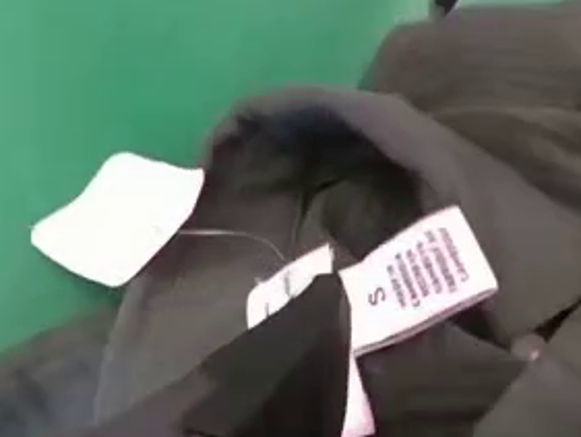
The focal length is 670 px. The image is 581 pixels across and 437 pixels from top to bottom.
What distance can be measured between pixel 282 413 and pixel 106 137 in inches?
6.15

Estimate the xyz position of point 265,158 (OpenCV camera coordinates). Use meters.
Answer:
(-0.006, -0.018, 0.201)

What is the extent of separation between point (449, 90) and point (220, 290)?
0.099m

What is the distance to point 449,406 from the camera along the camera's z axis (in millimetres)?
152

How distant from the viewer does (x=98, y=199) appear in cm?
20.2

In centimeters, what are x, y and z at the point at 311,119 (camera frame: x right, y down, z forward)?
(0.7, -2.8, 19.4)

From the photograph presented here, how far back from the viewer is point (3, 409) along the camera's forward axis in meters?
0.172

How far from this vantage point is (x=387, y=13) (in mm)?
243

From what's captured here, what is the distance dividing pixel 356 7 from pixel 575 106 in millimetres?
89

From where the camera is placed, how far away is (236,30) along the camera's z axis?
0.759 ft

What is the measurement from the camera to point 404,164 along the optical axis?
0.605ft

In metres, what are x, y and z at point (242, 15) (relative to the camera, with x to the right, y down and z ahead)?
(-0.015, -0.069, 0.234)

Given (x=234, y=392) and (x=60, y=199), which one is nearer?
(x=234, y=392)

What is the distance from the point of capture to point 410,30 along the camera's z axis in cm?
22.9

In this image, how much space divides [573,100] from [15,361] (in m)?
0.170

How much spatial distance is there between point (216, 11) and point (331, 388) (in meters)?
0.173

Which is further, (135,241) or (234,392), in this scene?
(135,241)

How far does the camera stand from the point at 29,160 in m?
0.207

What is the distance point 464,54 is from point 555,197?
0.197 feet

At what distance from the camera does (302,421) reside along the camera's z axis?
7.8cm

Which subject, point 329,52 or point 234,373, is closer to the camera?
point 234,373
